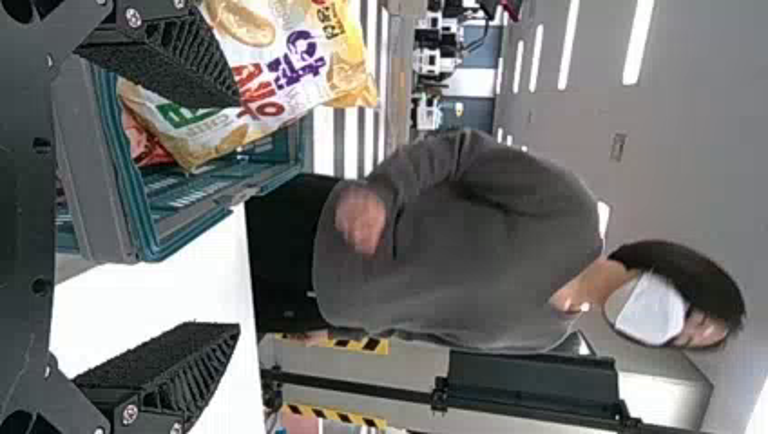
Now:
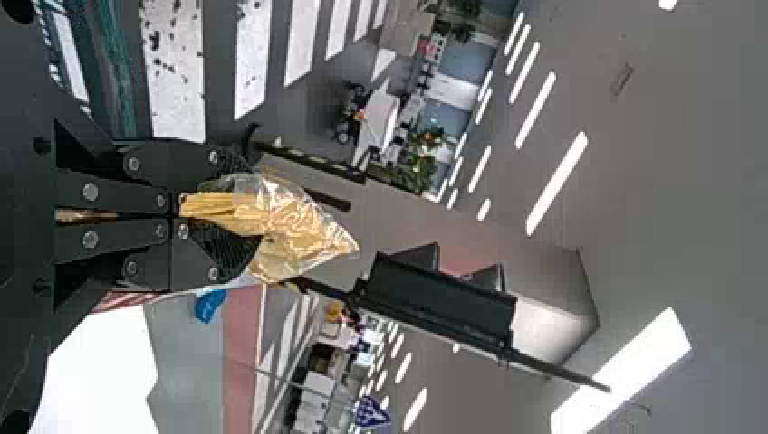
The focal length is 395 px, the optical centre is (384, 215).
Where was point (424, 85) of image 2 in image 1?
hidden
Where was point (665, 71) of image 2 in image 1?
[656, 126]
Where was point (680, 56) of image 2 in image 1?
[663, 112]
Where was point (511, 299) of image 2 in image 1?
[607, 362]
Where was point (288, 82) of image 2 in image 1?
hidden
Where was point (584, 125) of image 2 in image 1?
[599, 196]
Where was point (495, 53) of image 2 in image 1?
hidden
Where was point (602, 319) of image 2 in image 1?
[712, 377]
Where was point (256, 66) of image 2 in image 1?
hidden
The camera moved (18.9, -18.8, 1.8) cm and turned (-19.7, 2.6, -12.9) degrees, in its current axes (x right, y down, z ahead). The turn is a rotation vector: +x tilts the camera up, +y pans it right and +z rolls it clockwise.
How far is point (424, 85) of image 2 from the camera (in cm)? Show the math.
Same point in image 1: hidden, so can't triangulate
Depth by eye: about 1378.7 cm
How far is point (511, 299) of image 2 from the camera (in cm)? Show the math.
Same point in image 1: (607, 362)
Lens distortion: small
Without the rotation = (607, 362) rotated by (19.7, -2.6, 12.9) degrees = (548, 258)
Shift in y = 258 - 299 = -41 px
Pixels from centre = 258 - 215 = 43 px
Depth = (focal length * move down - pixels from centre * move ahead) / shift = (395 * (-18.8) - 43 * 1.8) / (-41) = (-7426 - 77.4) / (-41) = -7503.4 / (-41) = 183.0 cm
